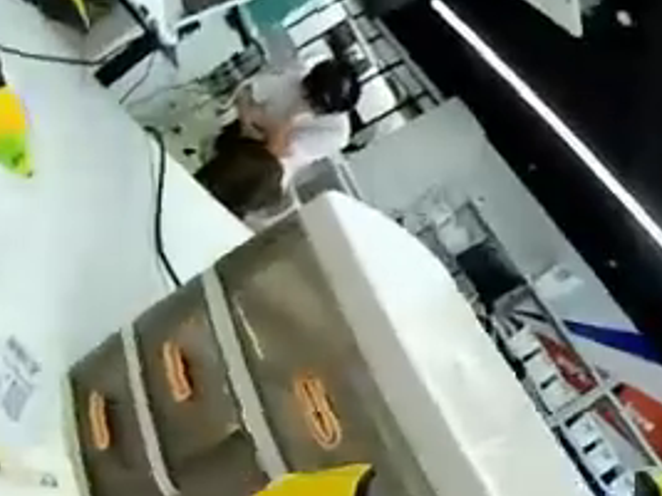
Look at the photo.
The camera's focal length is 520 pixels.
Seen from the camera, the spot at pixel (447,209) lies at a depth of 5.5 metres.
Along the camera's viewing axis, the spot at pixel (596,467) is 4.1 metres out.
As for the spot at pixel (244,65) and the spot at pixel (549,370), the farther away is the spot at pixel (549,370).
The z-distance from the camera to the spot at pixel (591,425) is 4.3 metres.
